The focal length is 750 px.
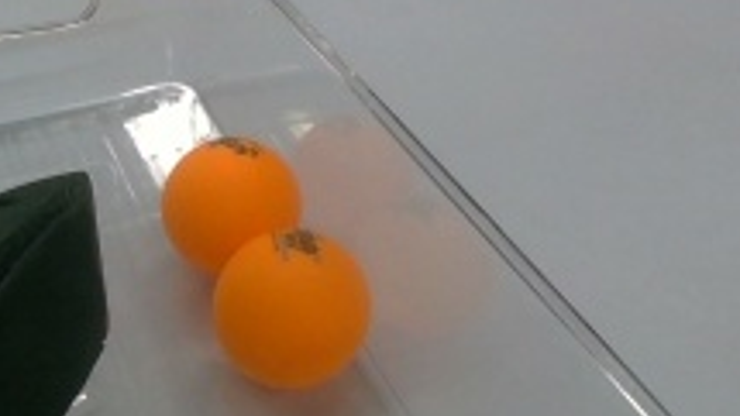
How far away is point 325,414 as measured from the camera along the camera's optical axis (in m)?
0.203

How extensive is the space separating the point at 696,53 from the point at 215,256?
0.942 feet

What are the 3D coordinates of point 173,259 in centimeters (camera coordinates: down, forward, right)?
(1.6, 23.7, -6.2)

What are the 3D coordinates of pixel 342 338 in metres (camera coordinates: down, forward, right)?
(0.031, 0.183, -0.007)

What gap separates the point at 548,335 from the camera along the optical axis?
0.232 meters

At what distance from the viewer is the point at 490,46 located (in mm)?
357

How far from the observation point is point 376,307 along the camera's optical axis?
0.231m

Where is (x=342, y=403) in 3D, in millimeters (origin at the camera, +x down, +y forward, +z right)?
(53, 206, -7)

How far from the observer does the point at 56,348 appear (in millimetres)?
78

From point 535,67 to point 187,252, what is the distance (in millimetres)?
205

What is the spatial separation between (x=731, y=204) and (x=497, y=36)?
136 millimetres

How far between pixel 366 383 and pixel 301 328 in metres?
0.042

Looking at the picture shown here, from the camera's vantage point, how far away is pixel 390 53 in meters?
0.341

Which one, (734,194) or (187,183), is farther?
(734,194)

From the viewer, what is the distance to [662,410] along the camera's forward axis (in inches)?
8.52

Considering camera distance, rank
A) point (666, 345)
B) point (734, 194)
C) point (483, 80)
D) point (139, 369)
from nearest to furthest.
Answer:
point (139, 369) < point (666, 345) < point (734, 194) < point (483, 80)

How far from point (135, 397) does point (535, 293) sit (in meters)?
0.125

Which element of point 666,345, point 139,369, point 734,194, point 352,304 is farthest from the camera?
point 734,194

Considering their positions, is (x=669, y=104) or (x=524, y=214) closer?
(x=524, y=214)

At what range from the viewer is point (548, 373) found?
0.727 ft

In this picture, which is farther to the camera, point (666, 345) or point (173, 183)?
point (666, 345)

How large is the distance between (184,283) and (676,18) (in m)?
0.311

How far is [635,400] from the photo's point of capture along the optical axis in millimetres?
218
